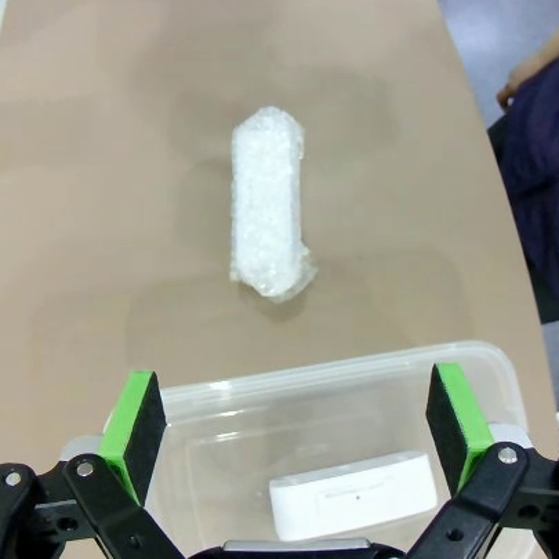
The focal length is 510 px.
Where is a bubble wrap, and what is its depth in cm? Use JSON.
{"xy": [269, 254], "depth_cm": 41.4}
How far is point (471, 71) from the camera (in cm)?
168.6
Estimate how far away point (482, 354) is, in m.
0.375
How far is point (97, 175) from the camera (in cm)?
51.5
